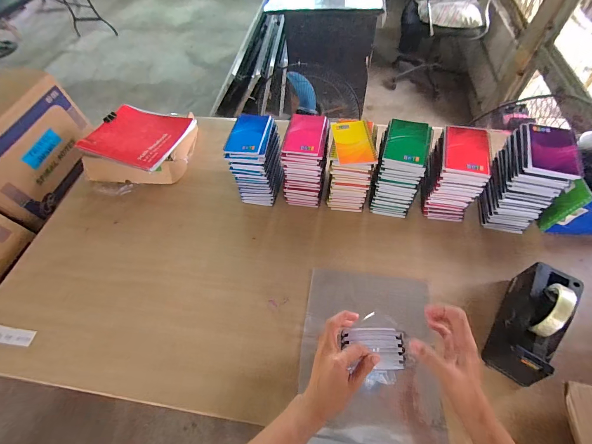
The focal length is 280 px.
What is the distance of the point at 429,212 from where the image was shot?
706 millimetres

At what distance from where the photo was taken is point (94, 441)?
126.9 centimetres

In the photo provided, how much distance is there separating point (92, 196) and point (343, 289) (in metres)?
0.77

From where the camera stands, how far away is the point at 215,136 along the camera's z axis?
1003 mm

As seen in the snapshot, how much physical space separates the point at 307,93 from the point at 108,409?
1679 millimetres

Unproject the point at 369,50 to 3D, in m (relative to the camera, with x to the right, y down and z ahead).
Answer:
(0.533, -1.244, 2.029)

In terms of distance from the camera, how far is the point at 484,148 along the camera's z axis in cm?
58.7

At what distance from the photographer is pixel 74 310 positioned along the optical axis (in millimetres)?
675

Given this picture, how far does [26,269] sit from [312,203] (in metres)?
0.75

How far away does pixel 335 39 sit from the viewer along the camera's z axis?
2.00 metres

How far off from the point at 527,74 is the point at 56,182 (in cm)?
257.1

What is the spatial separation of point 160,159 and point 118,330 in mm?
453

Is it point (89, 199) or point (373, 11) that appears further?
point (373, 11)

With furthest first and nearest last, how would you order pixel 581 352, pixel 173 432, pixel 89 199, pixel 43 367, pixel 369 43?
1. pixel 369 43
2. pixel 173 432
3. pixel 89 199
4. pixel 43 367
5. pixel 581 352

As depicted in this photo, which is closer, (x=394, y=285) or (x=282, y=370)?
(x=282, y=370)

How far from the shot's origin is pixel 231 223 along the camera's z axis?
748 mm

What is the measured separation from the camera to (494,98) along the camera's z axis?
2.25 metres

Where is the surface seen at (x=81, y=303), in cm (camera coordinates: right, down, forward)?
(-52.6, 20.1, 68.5)

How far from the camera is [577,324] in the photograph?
0.56 metres

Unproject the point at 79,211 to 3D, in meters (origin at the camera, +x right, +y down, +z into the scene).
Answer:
(-0.623, -0.030, 0.801)

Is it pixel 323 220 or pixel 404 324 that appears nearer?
pixel 404 324

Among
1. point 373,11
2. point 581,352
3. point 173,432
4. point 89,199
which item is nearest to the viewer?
point 581,352

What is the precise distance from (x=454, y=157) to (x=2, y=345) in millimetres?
1069
